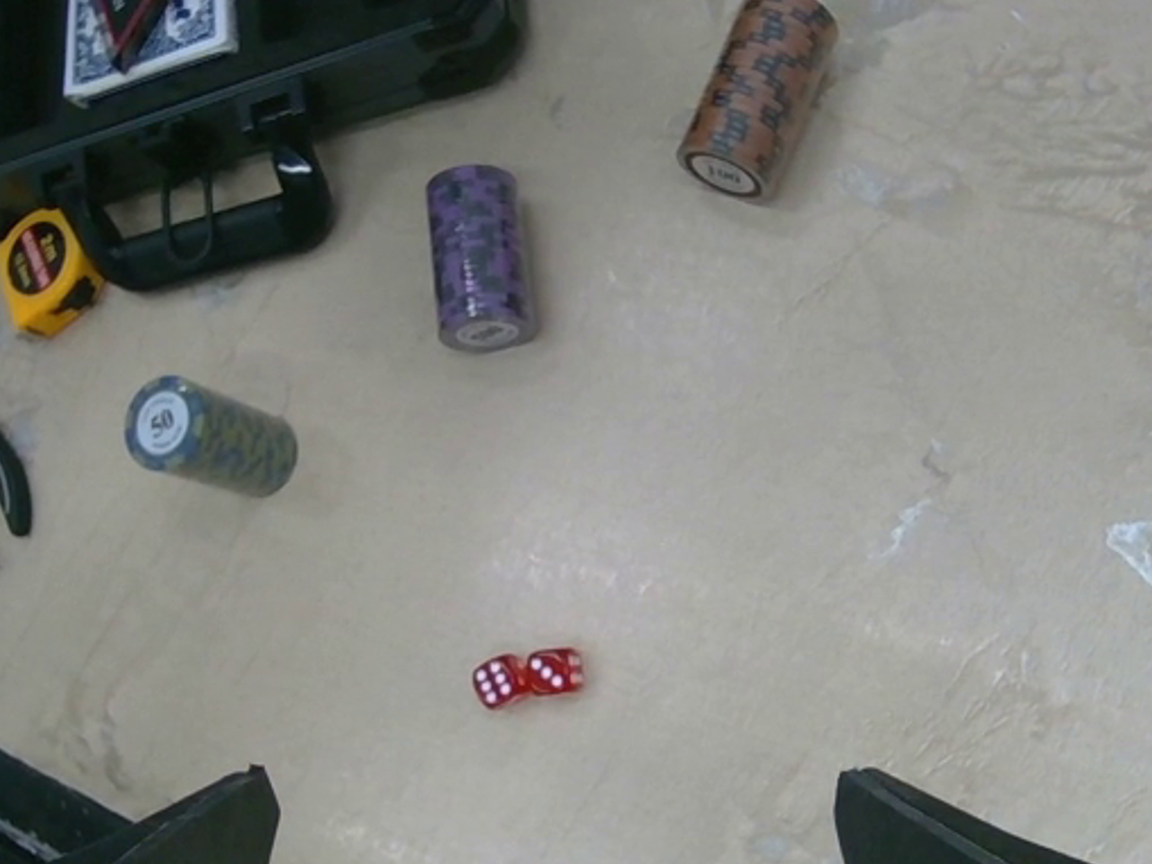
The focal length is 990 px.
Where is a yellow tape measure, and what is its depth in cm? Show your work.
Location: (48, 279)
Endpoints: (14, 229), (71, 322)
Size in pixels = sqrt((71 - 14)^2 + (322 - 229)^2) = 109 px
Real size ≈ 5.7 cm
Distance from the camera = focal length * real size / size in pixels = 990 * 5.7 / 109 = 51.8 cm
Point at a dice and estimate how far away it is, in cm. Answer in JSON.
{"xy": [555, 666], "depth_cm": 37.9}
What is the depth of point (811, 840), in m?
0.355
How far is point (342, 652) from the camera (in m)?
0.432
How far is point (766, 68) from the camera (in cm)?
36.0
